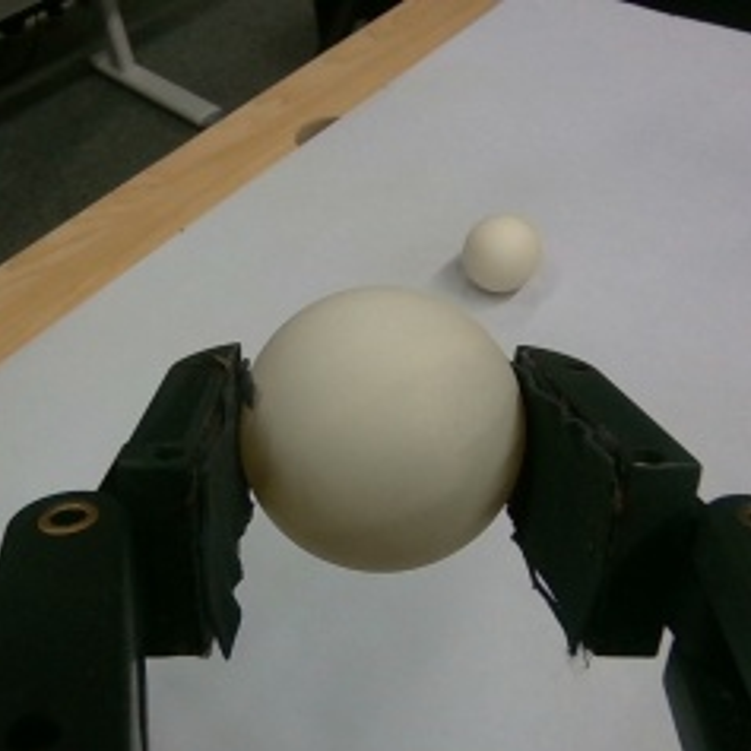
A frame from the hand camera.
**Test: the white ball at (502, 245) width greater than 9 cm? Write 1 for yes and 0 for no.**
0

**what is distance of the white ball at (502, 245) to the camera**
That's 34 cm.

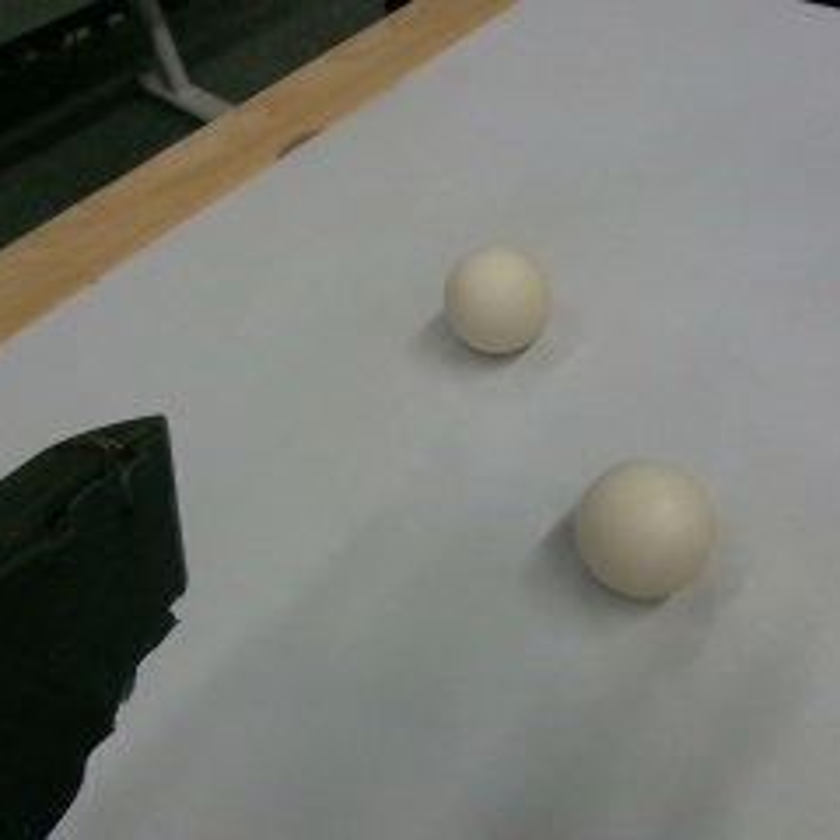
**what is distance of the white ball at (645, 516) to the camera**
That's 21 cm.

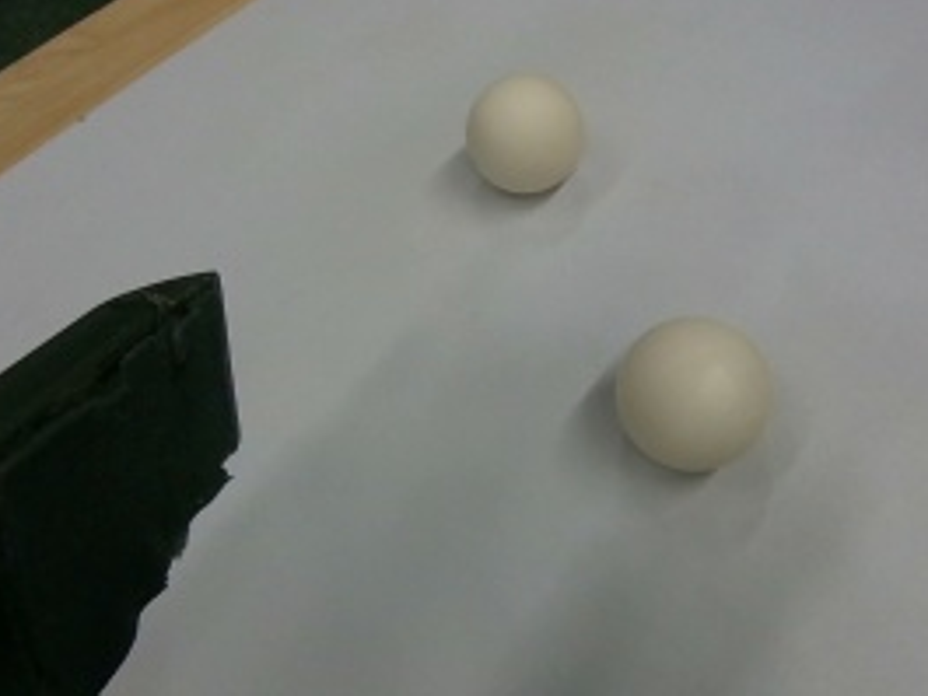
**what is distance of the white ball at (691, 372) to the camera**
That's 19 cm.

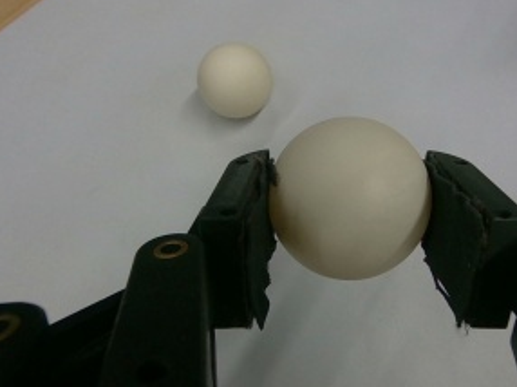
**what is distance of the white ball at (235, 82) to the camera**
That's 20 cm.

